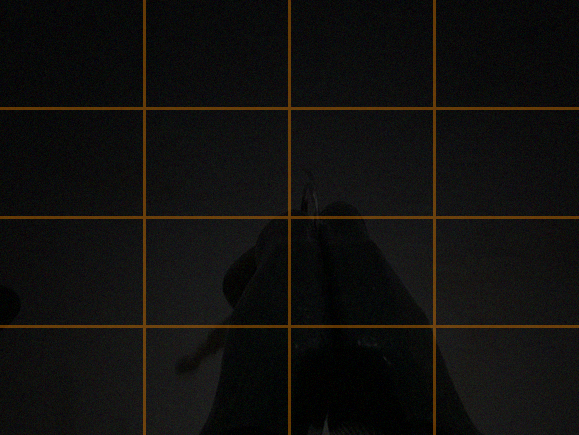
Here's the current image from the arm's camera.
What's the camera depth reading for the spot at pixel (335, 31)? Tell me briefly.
Looks like 15.1 centimetres.

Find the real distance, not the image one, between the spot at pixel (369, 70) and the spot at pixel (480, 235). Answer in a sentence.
They're about 8.3 centimetres apart.

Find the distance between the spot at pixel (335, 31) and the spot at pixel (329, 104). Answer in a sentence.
It's about 2.9 centimetres.

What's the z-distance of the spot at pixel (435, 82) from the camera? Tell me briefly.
Around 14.6 centimetres.

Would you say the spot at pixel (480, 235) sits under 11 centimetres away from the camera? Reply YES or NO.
NO.

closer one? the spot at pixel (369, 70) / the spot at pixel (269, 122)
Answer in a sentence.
The spot at pixel (369, 70) sits closer.

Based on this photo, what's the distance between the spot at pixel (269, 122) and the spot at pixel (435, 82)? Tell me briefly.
7.2 centimetres

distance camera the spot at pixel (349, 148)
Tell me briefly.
Maybe 16.8 centimetres.

